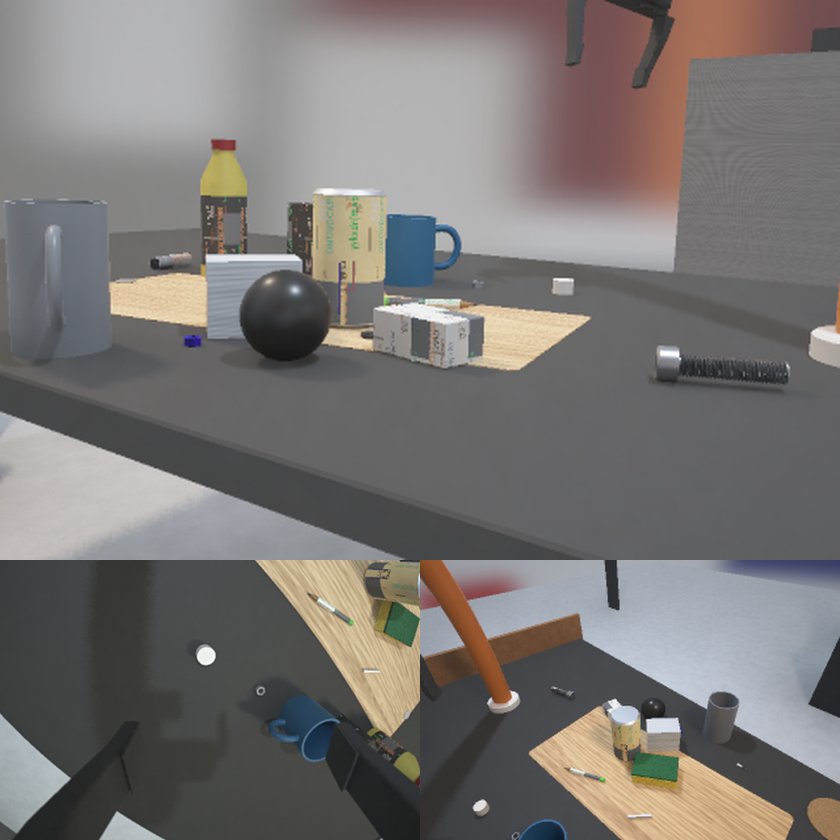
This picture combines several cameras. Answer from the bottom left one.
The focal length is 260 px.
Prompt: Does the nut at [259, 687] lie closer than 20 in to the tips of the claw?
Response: Yes

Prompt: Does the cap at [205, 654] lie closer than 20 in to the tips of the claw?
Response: Yes

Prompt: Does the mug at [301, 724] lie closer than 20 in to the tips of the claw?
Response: Yes

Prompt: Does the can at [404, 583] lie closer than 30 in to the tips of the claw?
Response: Yes

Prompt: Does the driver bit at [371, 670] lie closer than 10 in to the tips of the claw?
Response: No

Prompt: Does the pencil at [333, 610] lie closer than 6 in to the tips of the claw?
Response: No

